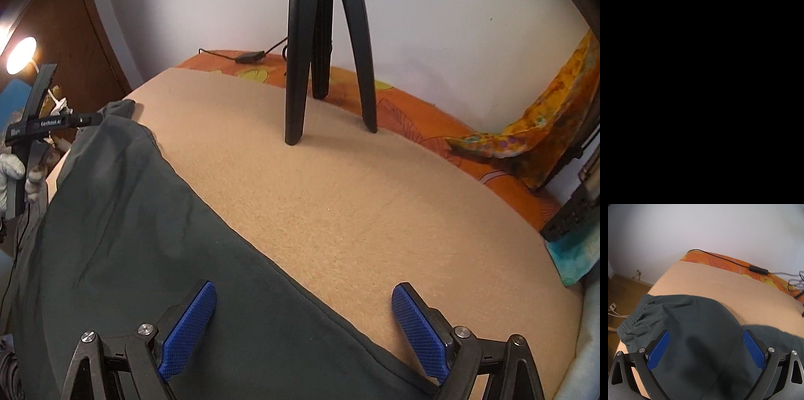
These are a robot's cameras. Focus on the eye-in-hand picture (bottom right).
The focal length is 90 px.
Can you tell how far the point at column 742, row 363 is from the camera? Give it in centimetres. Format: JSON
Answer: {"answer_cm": 9.6}
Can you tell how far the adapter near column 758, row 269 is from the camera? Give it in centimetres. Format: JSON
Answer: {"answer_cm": 24.2}
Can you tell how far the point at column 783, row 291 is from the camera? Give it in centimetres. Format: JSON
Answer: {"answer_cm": 21.6}
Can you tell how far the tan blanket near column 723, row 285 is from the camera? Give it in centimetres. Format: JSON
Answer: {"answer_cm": 20.1}
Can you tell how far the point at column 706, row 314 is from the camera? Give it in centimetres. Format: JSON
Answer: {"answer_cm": 13.6}
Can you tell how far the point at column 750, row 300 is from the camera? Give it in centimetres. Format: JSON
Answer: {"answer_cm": 18.2}
